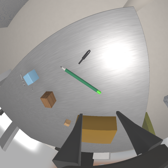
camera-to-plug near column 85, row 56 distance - 189mm
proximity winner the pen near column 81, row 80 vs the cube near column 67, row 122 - the pen
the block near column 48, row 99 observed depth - 251mm
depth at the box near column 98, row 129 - 247mm
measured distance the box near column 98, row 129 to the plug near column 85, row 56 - 240mm
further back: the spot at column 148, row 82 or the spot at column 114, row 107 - the spot at column 114, row 107
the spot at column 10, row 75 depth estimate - 294mm
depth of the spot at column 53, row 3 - 582mm
